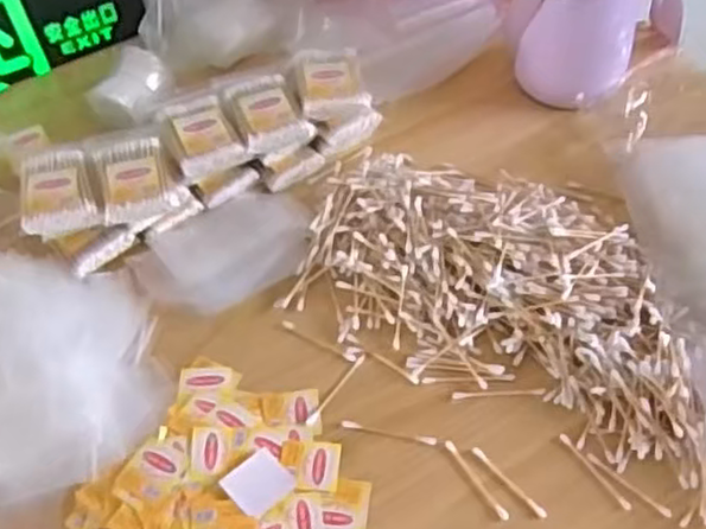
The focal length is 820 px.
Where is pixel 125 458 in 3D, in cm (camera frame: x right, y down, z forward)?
(-16.3, 14.2, 59.5)

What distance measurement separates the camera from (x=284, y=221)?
2.370ft

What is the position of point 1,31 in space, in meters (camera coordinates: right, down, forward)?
(-0.333, -0.218, 0.840)

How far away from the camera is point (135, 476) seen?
587 mm

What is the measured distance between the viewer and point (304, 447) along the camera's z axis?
1.966 feet

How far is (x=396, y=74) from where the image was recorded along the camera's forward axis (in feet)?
2.724

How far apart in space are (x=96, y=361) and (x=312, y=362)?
0.166 metres

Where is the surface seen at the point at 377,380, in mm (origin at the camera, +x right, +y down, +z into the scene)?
(20, 91, 631)

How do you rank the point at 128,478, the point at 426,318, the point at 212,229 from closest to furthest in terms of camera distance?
the point at 128,478 < the point at 426,318 < the point at 212,229

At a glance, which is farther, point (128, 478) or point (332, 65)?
point (332, 65)

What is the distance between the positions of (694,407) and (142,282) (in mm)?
441

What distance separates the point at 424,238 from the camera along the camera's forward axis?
67.3 centimetres

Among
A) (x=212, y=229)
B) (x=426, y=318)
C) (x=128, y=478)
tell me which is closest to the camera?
(x=128, y=478)

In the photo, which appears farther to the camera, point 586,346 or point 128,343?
point 128,343

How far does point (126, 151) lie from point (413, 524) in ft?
1.247

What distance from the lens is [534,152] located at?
78.1 cm

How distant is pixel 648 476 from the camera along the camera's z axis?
21.95 inches

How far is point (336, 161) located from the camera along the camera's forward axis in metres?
0.750

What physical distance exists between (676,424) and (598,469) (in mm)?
64

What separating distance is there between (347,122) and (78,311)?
0.279m

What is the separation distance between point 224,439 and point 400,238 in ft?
0.704

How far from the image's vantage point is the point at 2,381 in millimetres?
617

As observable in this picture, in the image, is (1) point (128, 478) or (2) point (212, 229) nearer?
(1) point (128, 478)
